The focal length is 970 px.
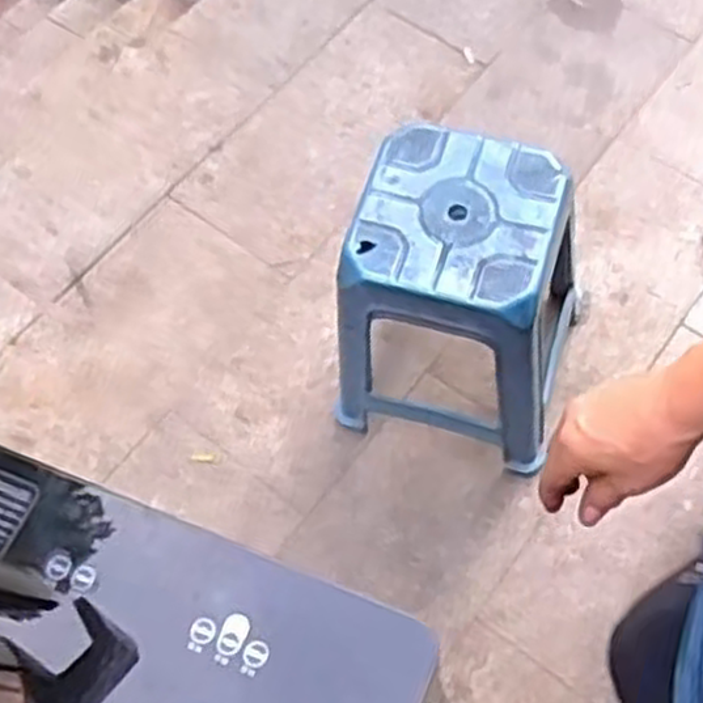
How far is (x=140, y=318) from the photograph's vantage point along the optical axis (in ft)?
5.782

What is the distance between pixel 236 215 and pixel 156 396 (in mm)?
372

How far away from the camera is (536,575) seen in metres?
1.469

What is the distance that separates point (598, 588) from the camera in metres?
1.445

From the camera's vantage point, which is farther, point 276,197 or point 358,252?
point 276,197

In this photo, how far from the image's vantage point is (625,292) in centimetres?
165.6

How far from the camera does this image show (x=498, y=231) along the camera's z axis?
1.213 metres

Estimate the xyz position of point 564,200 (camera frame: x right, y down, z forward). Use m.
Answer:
(0.275, -0.194, 1.213)

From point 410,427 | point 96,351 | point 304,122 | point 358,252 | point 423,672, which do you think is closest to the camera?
point 423,672

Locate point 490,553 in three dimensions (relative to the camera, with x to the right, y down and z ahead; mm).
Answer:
(216, 310, 1494)

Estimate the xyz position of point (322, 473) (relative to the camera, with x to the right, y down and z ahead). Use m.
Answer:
(-0.043, 0.192, 1.566)

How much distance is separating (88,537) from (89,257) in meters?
1.198

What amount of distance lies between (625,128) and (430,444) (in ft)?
2.449

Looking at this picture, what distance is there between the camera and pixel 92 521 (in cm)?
72.4

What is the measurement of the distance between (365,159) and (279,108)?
20.4 centimetres

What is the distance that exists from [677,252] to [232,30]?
102.3 cm

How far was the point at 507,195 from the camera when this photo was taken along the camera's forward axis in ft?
4.027

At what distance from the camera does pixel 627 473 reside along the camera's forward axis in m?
0.629

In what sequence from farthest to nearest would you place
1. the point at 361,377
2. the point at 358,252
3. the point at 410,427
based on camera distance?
1. the point at 410,427
2. the point at 361,377
3. the point at 358,252

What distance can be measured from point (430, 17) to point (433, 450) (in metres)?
0.955

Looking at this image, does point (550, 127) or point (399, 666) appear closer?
point (399, 666)

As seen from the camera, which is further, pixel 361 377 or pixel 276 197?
pixel 276 197

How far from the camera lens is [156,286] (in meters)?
1.791
